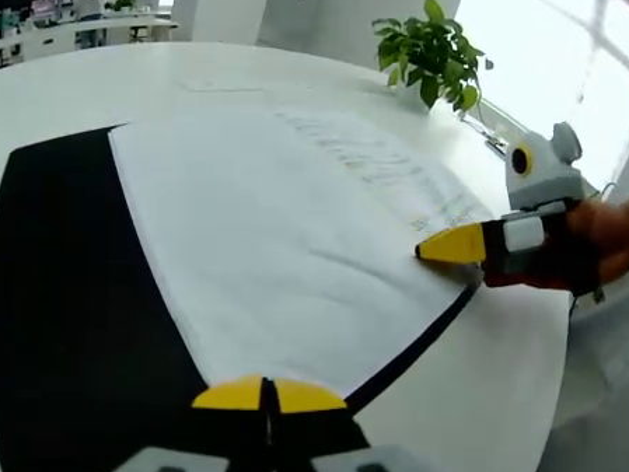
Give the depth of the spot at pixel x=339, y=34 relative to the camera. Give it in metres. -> 2.500
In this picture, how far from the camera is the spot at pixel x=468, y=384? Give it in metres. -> 0.155
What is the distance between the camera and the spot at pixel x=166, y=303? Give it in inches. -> 5.1
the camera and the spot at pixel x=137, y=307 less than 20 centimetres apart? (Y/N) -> Y.
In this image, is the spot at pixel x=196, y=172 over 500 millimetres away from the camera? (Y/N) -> N.
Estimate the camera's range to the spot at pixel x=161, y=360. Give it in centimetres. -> 11.0
